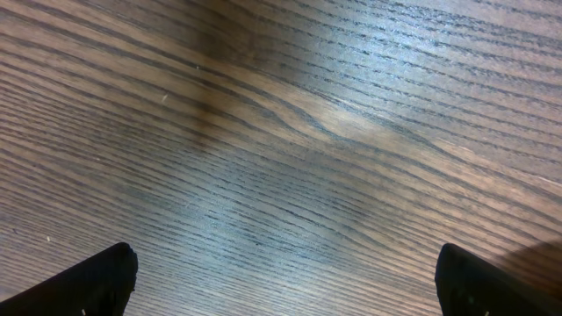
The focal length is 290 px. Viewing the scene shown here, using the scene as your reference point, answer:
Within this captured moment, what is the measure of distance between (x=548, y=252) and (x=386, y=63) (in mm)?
130

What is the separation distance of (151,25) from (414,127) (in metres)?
0.117

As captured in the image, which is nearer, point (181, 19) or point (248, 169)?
point (181, 19)

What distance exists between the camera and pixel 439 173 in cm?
13.1

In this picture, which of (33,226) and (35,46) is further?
(33,226)

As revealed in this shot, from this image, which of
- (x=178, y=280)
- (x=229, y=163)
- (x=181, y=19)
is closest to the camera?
(x=181, y=19)

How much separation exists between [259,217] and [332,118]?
0.060 m

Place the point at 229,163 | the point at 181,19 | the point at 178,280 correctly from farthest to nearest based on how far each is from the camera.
the point at 178,280, the point at 229,163, the point at 181,19

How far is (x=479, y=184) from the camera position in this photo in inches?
5.20

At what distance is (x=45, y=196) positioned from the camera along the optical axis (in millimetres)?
141

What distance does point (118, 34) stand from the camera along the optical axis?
0.114 meters

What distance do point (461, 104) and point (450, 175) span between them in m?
0.033

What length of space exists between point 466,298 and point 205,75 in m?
0.116

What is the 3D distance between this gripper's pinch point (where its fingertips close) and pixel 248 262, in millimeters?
62

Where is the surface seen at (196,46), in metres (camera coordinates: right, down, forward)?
(-0.035, -0.045, 0.115)

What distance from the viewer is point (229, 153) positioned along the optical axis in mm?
130

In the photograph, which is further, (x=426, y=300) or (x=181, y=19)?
(x=426, y=300)

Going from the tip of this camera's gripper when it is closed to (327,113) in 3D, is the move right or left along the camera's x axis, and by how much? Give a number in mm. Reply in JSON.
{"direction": "right", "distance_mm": 20}

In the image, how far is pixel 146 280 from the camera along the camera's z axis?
0.158 m

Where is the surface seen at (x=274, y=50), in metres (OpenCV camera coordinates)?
(-0.003, -0.043, 0.114)

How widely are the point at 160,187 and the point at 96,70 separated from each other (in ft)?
0.189

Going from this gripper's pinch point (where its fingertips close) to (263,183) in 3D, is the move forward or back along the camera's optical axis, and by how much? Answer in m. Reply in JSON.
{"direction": "forward", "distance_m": 0.040}

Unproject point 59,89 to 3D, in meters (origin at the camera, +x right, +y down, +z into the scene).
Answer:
(-0.097, -0.030, 0.122)

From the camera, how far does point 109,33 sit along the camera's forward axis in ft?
0.374

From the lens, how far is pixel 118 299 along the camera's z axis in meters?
0.086

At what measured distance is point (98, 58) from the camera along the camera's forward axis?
117mm

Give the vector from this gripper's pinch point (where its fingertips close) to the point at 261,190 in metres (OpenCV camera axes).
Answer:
(-0.009, -0.019, 0.041)
